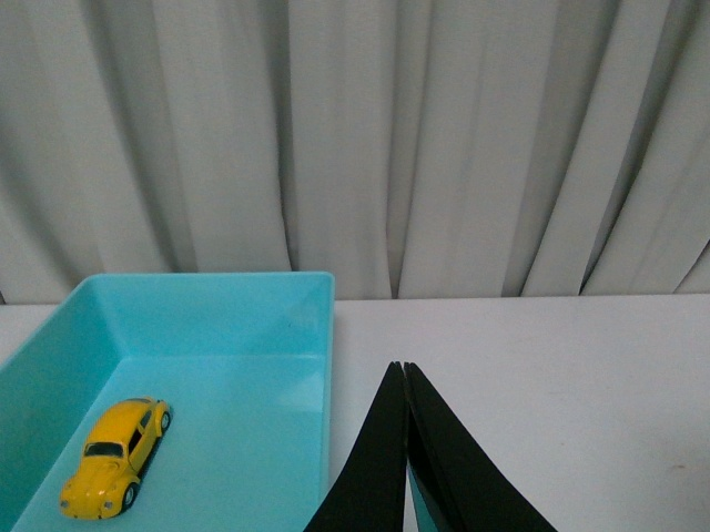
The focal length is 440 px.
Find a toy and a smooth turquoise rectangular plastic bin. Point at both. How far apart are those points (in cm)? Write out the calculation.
Toy: at (102, 490), depth ≈ 30.8 cm
Smooth turquoise rectangular plastic bin: at (233, 348), depth ≈ 47.4 cm
Offset across the image ≈ 8.6 cm
Depth offset = 47.4 − 30.8 = 16.6 cm
Distance = √(offset across the image² + depth offset²) = √(8.6² + 16.6²) = 18.7 cm
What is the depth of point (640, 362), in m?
0.48
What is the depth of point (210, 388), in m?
0.44
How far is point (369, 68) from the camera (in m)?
0.41
